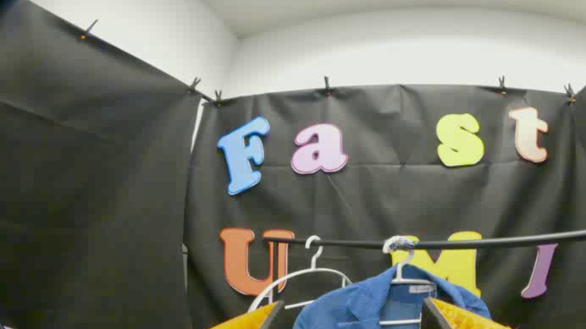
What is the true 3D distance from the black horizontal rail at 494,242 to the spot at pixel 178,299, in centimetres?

101.9 cm

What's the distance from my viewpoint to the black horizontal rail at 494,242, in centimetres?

27.6 cm

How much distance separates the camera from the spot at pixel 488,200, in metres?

0.695 m

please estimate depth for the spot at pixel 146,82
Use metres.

1.022 m

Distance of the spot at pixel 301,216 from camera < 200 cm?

yes

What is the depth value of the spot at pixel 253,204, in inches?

38.7 in

